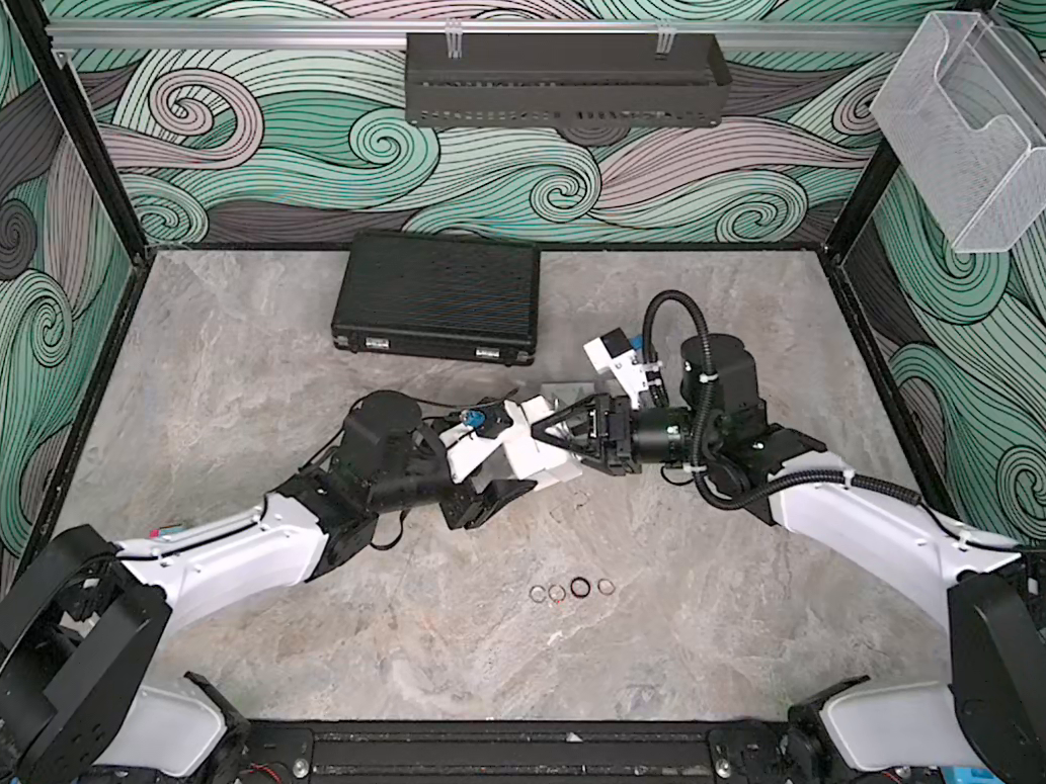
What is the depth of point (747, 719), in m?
0.771
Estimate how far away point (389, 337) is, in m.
1.060
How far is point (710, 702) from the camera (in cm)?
79.5
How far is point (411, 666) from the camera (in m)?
0.820
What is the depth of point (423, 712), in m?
0.790
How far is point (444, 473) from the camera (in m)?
0.728
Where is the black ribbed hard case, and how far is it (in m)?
(429, 308), 1.125 m
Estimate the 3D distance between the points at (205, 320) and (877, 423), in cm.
98.7
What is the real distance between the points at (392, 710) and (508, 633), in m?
0.151
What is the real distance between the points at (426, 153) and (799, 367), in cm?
64.7
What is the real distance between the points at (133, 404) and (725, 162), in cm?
96.2
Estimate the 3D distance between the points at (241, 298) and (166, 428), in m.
0.246
